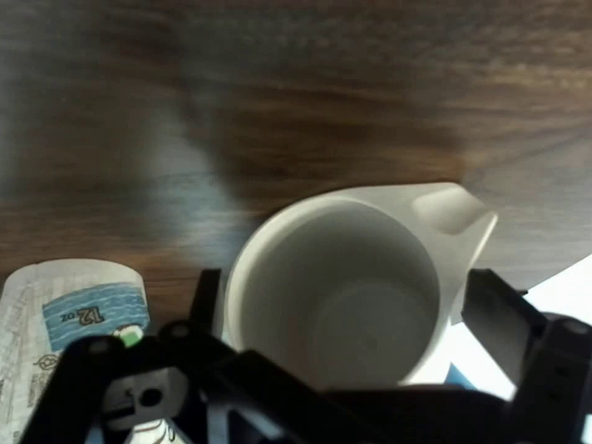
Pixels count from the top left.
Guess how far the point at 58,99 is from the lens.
11.1 cm or so.

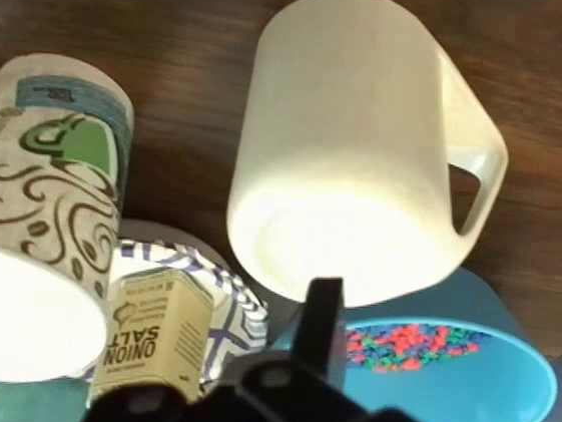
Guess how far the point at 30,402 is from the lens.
45.4 cm or so.

